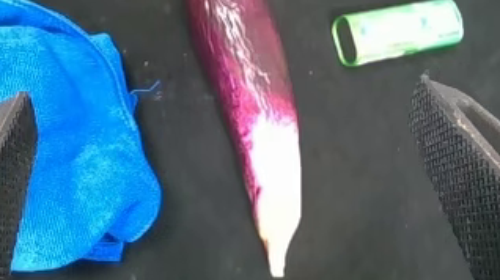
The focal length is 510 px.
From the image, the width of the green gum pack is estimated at 3.1 centimetres.
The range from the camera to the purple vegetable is 25.8 centimetres.
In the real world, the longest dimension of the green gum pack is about 8.6 centimetres.
